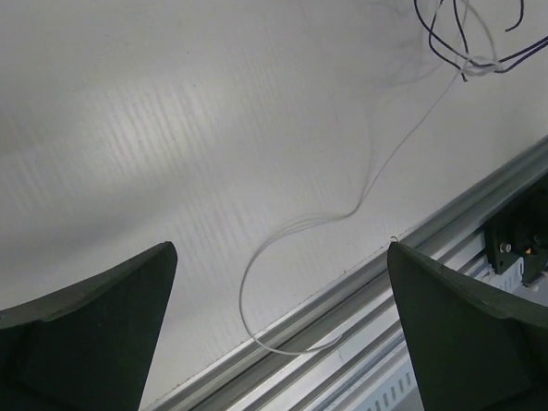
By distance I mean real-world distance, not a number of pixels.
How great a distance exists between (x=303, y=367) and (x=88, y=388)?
0.233 m

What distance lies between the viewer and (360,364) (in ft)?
1.058

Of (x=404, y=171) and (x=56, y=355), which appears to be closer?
(x=56, y=355)

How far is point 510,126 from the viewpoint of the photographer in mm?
399

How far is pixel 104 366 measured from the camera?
3.69 inches

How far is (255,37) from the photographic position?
0.234 meters

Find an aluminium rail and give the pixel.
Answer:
(449,226)

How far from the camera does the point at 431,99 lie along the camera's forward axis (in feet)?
1.069

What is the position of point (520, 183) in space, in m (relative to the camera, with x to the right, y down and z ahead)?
(0.294, -0.027, 0.421)

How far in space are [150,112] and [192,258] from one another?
9.2 centimetres

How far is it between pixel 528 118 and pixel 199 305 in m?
0.426

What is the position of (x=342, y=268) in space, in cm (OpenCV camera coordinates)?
(5.7, 5.2, 29.8)

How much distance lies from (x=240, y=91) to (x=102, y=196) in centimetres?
10.5

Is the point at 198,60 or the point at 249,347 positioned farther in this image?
the point at 249,347

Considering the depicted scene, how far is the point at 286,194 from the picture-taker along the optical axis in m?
0.261

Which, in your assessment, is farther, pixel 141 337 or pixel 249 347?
pixel 249 347

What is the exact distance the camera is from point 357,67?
0.915 feet

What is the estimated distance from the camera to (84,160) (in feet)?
0.639
